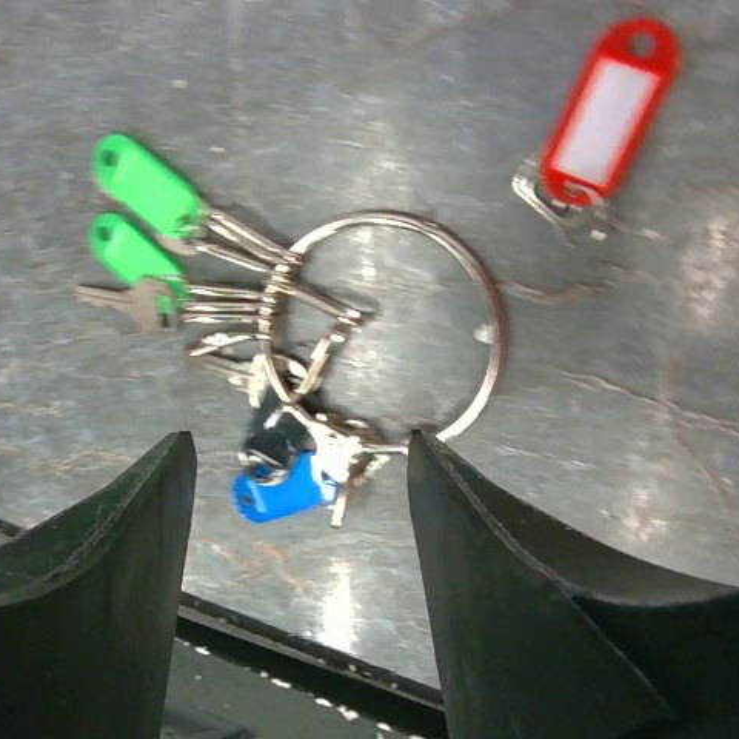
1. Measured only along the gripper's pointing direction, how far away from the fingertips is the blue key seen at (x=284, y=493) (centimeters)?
4.6 cm.
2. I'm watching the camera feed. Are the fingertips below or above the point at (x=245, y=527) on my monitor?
Above.
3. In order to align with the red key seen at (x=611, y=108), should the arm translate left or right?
Right.
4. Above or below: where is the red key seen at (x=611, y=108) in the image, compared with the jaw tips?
Above.
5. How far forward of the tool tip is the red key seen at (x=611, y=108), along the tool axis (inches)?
3.3 in.
